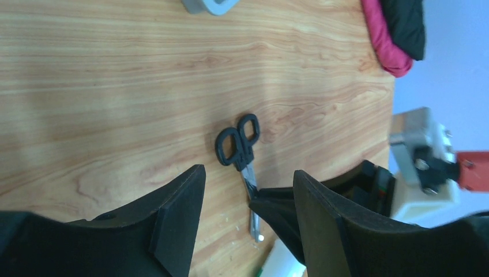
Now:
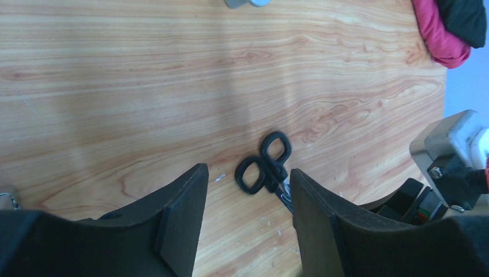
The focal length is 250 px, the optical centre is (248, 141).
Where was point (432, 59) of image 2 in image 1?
[382, 68]
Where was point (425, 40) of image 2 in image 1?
[376, 50]
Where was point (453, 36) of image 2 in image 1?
[398, 48]
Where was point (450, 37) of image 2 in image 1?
[396, 50]
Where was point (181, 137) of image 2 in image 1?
[139, 137]
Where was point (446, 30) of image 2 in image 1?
[393, 43]
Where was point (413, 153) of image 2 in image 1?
moved
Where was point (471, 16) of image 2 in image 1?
[413, 32]
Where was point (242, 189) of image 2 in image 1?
hidden
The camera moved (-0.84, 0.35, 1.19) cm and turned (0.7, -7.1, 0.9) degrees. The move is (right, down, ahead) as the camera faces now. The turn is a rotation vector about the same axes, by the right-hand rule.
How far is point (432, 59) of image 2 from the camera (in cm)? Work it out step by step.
In image 1: (382, 68)
Lens distortion: small
Without the rotation = (382, 68) rotated by (-0.7, 7.1, -0.9) degrees = (423, 63)
Parallax in x = 423 - 432 = -9 px, too small to triangulate
Estimated depth ≈ 43.0 cm
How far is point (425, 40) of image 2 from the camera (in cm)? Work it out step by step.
In image 1: (376, 50)
Lens distortion: small
Without the rotation = (376, 50) rotated by (-0.7, 7.1, -0.9) degrees = (416, 44)
Parallax in x = 416 - 425 = -9 px, too small to triangulate
Estimated depth ≈ 39.0 cm
